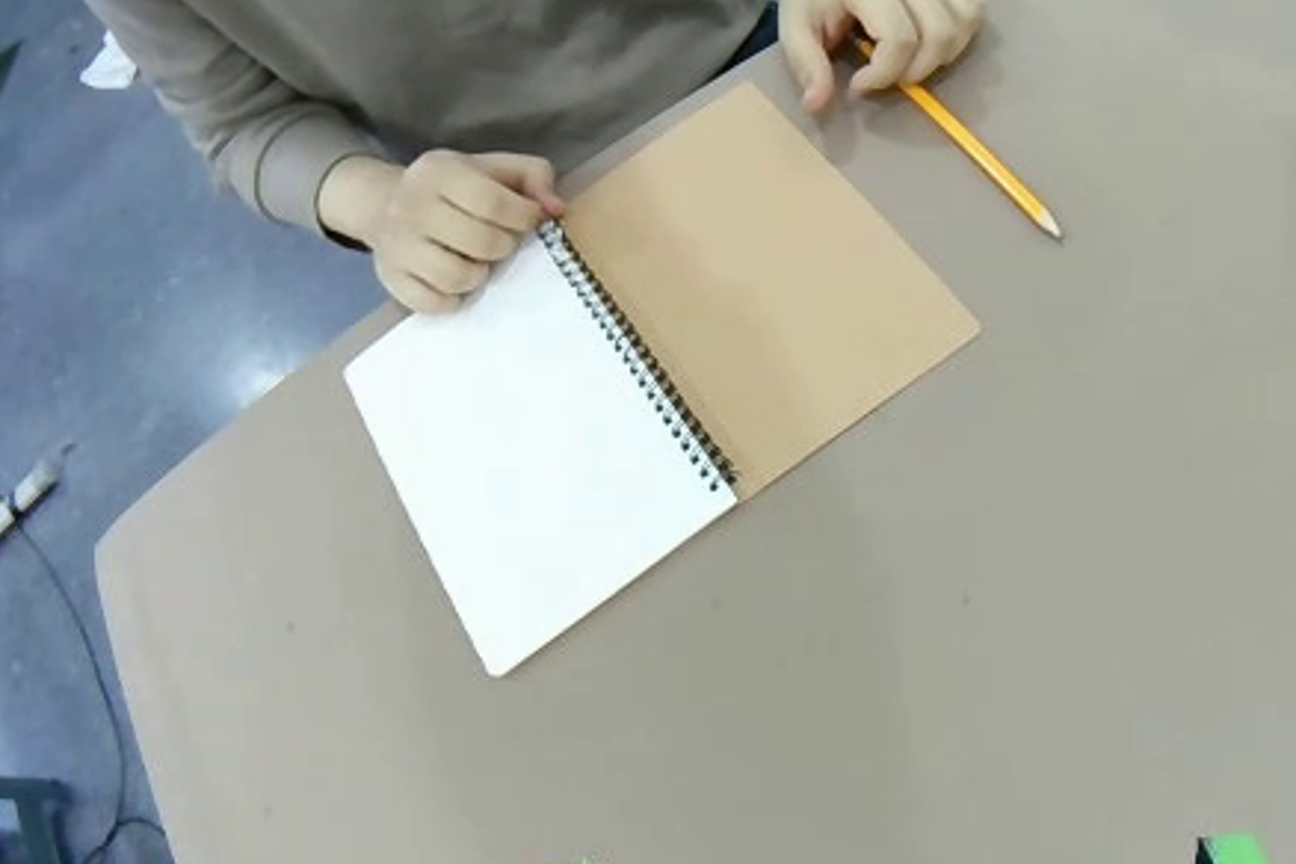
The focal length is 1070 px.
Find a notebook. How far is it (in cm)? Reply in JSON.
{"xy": [717, 309], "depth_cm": 51.2}
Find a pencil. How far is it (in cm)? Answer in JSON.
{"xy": [933, 108], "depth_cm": 51.1}
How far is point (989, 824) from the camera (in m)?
0.412
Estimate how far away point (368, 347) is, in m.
0.555
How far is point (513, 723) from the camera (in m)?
0.471
